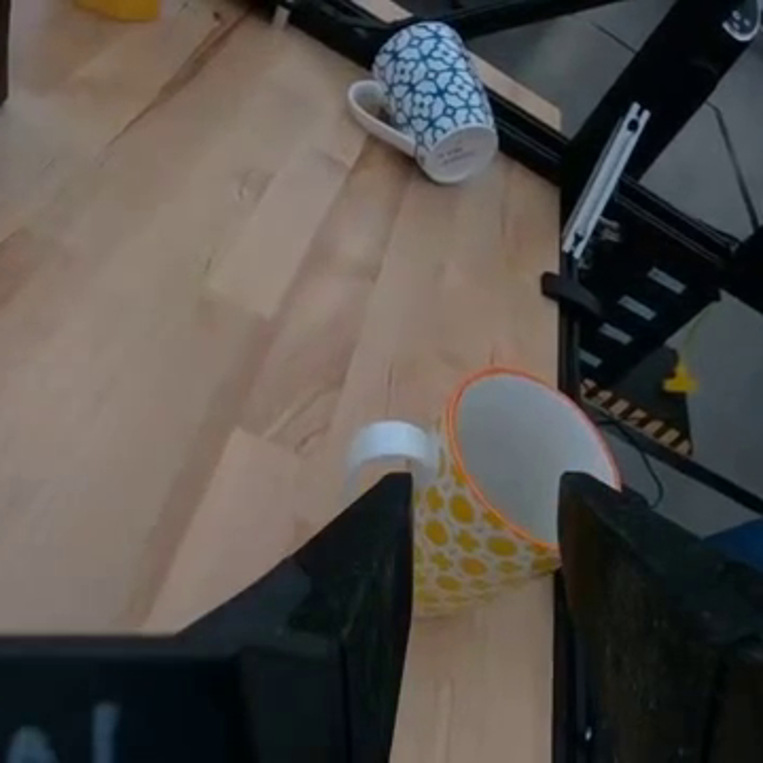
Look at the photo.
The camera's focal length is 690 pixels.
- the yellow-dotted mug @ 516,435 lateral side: right
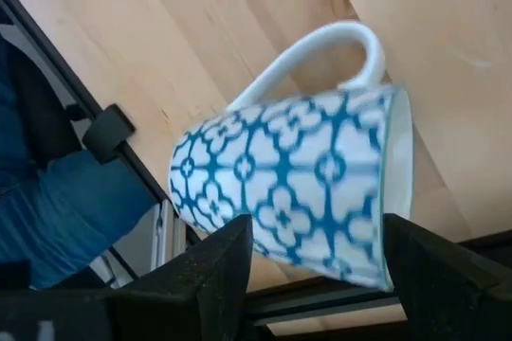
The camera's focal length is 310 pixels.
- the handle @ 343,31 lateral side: right
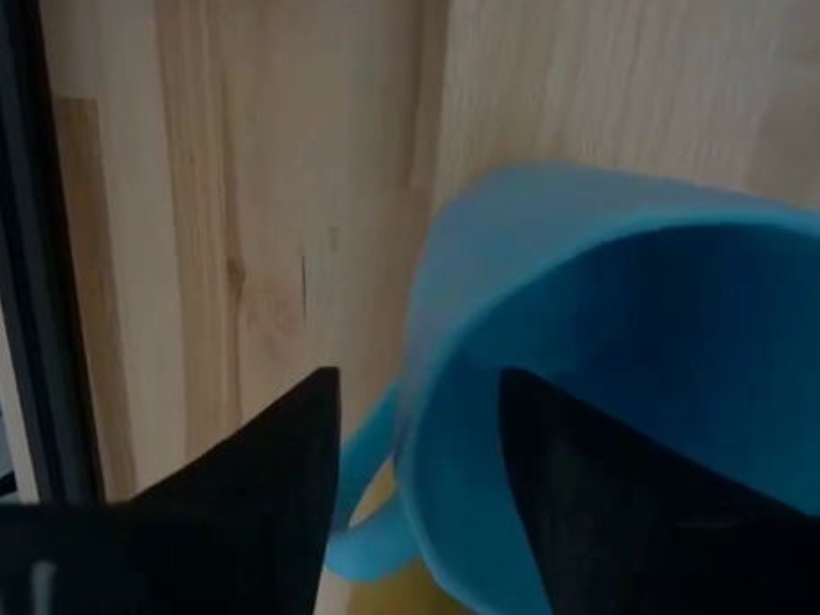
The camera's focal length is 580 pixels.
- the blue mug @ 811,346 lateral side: right
